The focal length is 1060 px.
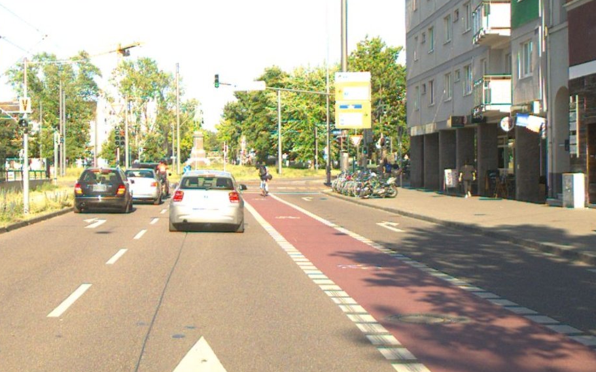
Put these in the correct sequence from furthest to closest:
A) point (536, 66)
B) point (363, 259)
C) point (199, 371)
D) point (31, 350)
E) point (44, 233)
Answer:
point (536, 66) → point (44, 233) → point (363, 259) → point (31, 350) → point (199, 371)

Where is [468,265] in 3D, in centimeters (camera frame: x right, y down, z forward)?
(284, 126, 1785)

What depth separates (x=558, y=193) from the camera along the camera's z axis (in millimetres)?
37027

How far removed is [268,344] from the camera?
910 centimetres

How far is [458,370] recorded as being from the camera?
811 centimetres

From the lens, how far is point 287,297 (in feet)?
41.1

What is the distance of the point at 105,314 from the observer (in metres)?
10.9

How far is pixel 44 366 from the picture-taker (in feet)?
25.9

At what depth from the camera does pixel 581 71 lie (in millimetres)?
33832

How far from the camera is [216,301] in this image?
39.2ft

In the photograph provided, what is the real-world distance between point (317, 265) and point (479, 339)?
7390mm

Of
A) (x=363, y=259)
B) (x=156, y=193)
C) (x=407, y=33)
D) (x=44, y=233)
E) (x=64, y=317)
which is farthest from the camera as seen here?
(x=407, y=33)

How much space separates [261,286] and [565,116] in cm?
2549

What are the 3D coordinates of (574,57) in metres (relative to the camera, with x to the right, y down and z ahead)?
(8.89, -3.97, 34.45)

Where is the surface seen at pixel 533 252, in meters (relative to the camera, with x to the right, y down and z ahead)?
(4.56, 1.23, 20.81)

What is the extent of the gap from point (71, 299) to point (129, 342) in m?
3.12

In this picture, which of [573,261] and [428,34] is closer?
[573,261]

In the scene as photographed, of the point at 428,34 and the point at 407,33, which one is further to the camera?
the point at 407,33

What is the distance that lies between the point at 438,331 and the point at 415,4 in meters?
54.5

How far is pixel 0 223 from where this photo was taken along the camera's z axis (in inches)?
942

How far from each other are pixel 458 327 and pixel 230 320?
222 centimetres

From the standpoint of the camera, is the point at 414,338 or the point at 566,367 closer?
the point at 566,367

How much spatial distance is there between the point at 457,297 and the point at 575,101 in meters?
23.3
